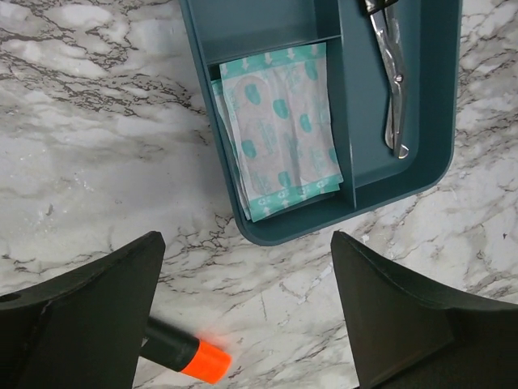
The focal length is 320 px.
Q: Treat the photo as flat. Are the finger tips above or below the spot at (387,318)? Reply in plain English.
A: The finger tips appear above the spot at (387,318) in the photo.
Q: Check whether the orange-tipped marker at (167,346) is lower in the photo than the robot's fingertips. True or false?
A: True.
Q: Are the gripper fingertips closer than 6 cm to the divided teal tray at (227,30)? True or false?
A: false
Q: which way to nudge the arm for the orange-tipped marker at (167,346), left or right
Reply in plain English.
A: In this image, the orange-tipped marker at (167,346) sits on the gripper's left.
